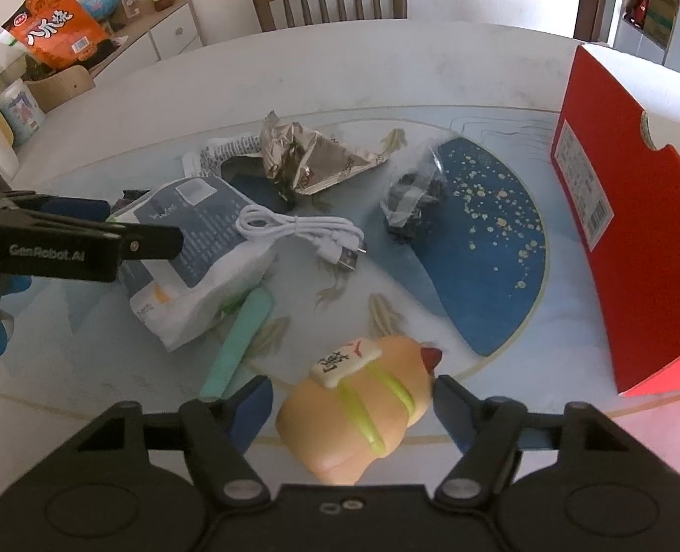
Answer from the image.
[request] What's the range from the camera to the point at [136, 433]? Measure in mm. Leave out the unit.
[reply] 71
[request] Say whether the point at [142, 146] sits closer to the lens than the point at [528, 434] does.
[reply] no
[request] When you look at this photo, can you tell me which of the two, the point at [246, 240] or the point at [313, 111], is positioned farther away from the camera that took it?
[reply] point at [313, 111]
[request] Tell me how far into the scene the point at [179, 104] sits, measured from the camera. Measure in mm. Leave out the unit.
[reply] 406
